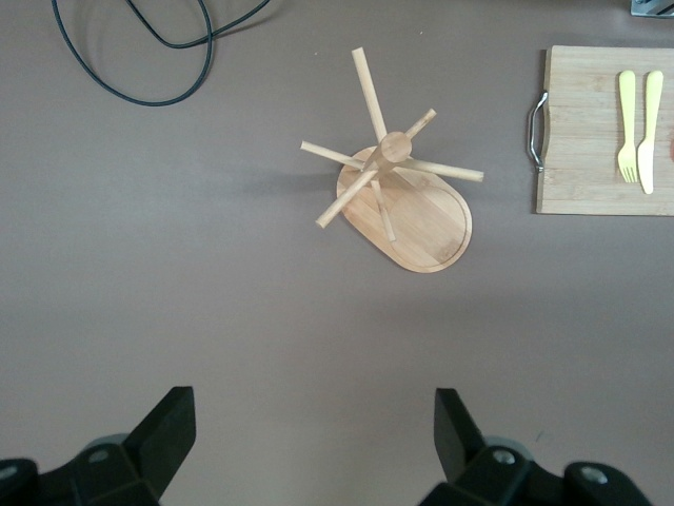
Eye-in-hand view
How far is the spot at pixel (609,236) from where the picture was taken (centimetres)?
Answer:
about 62.5cm
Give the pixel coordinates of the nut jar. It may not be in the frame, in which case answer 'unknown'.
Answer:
unknown
